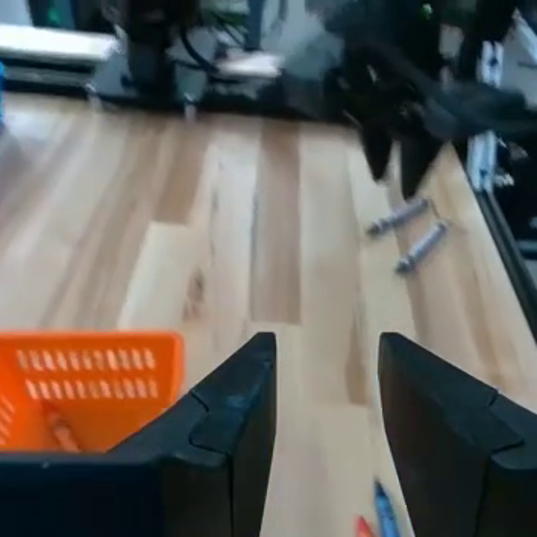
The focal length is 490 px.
Input: If a hook dragged the blue crayon horizontally until it lined up with the picture's centre, would it move left or right?
Output: left
Input: On which side should I place a label so it stays clear of the blue crayon, right or left?
Output: left
